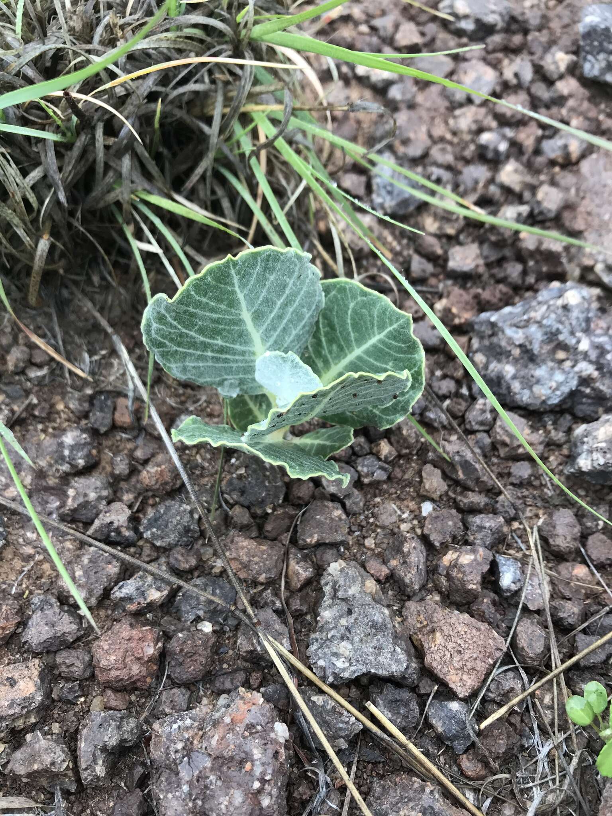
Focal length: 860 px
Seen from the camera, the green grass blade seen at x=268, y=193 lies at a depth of 340 mm.
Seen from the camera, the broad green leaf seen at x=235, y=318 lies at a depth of 300 mm.
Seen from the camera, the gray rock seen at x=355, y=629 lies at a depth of 293 mm.
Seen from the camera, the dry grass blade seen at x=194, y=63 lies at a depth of 321 mm.
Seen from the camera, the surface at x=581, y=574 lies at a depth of 313 mm.
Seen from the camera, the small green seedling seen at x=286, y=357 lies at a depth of 286 mm.
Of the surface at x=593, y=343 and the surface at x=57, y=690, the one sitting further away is the surface at x=593, y=343.
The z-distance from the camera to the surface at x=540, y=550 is 317 mm.
